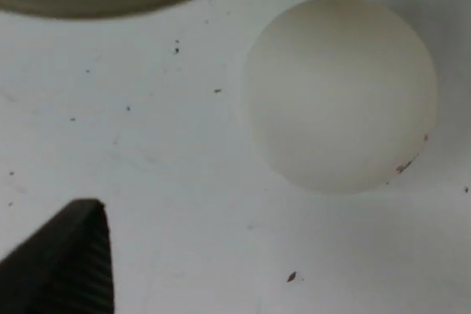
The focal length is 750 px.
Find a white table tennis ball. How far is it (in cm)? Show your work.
Position in the image: (339, 77)
Edges: (245, 94), (437, 94)
Apparent size = 437 - 245 = 192 px
Physical size ≈ 4.5 cm
Distance from the camera = focal length × physical size / apparent size = 750 × 4.5 / 192 = 17.6 cm
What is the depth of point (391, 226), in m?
0.18
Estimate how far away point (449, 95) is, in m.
0.18
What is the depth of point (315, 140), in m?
0.18
